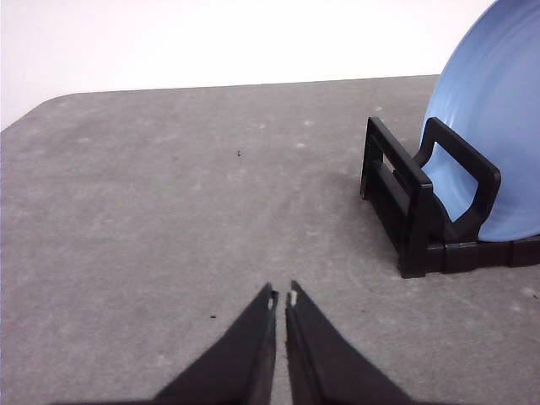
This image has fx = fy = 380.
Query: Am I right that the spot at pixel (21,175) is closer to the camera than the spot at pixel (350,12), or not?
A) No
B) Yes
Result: B)
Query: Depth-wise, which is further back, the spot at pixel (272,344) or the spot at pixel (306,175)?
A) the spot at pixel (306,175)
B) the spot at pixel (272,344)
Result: A)
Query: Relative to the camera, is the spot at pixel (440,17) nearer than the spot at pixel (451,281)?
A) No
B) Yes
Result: A)
